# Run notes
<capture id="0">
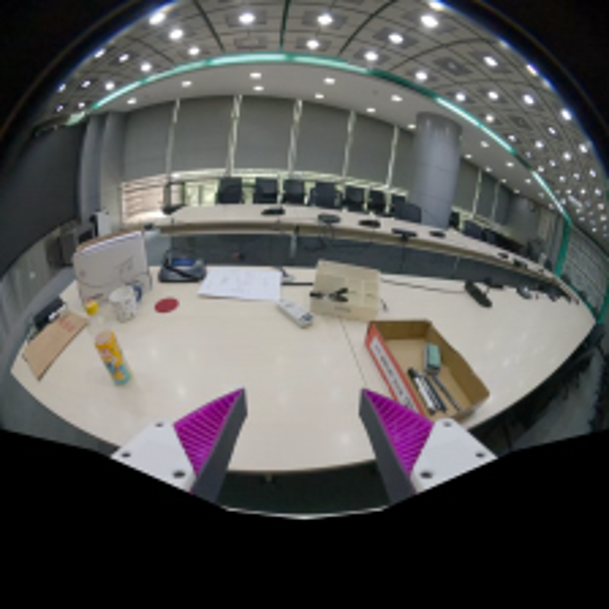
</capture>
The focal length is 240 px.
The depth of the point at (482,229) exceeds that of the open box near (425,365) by 2.59 m.
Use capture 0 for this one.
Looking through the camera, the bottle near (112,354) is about 0.37 m away.
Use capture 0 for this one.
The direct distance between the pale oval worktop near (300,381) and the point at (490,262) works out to 3.00 m.
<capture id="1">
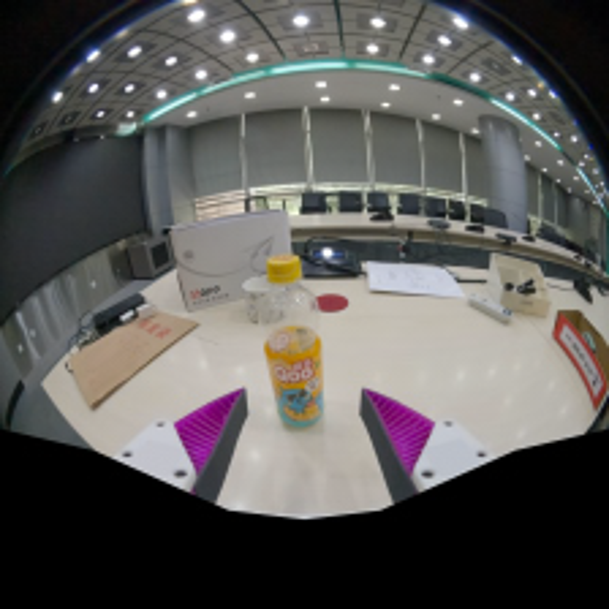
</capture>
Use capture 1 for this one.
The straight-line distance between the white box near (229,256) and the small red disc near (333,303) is 0.28 m.
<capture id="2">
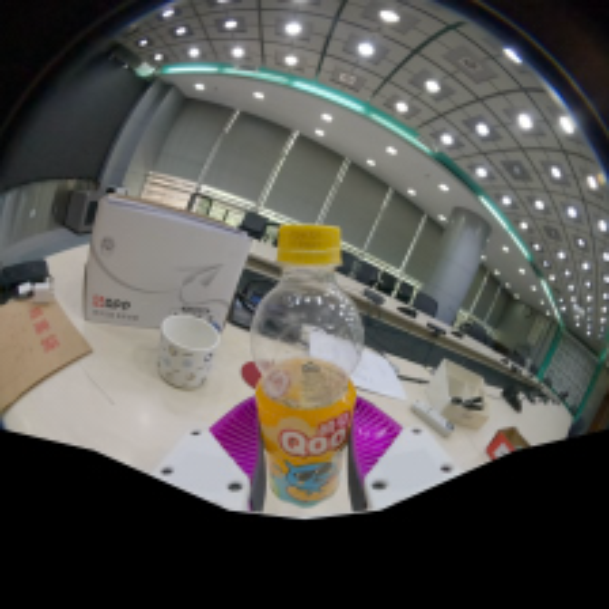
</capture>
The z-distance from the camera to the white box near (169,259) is 0.35 m.
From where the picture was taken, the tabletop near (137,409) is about 0.23 m away.
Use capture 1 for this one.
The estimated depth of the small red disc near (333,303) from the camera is 0.58 m.
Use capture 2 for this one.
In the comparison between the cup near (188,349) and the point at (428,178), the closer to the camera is the cup near (188,349).
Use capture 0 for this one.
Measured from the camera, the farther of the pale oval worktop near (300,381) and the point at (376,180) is the point at (376,180).
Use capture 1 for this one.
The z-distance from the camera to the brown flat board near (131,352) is 0.42 m.
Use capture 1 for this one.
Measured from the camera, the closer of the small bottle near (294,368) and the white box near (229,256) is the small bottle.
